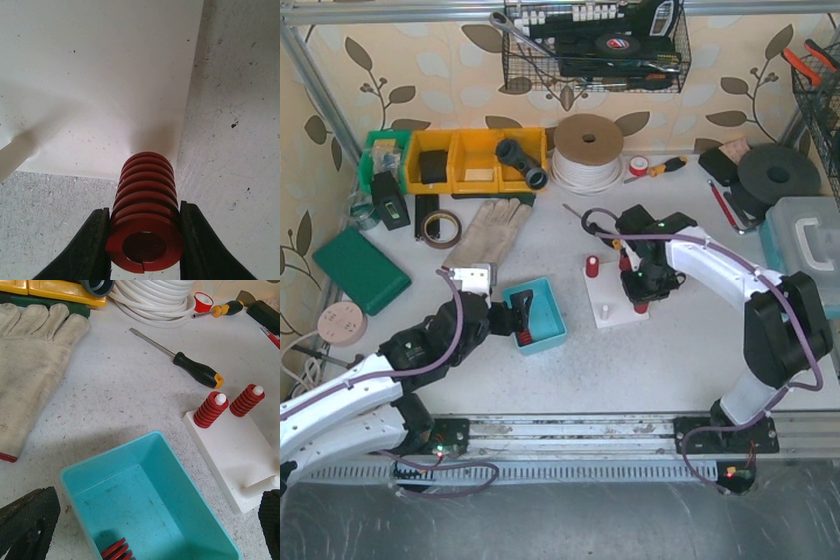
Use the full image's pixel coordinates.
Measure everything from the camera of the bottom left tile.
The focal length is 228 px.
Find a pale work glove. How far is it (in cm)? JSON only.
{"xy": [16, 367], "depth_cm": 28.3}
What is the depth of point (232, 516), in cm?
30.0
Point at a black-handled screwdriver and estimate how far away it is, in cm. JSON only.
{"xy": [197, 370], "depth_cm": 40.0}
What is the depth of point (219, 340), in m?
0.516
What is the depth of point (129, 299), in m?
0.431
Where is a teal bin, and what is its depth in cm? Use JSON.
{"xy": [109, 454], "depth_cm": 21.8}
